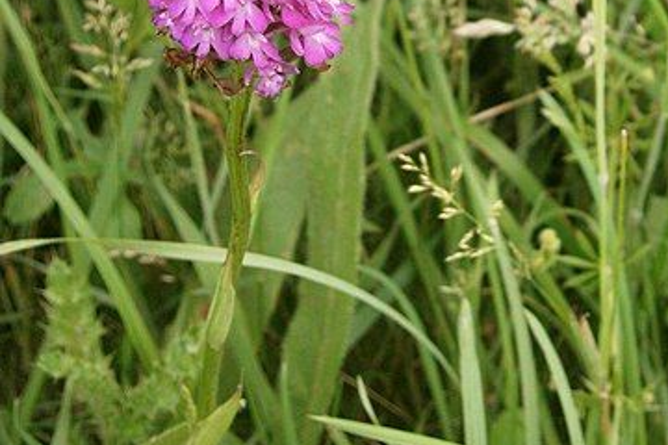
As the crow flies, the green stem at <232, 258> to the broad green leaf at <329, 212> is 11 cm.
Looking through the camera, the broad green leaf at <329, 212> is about 50 cm away.
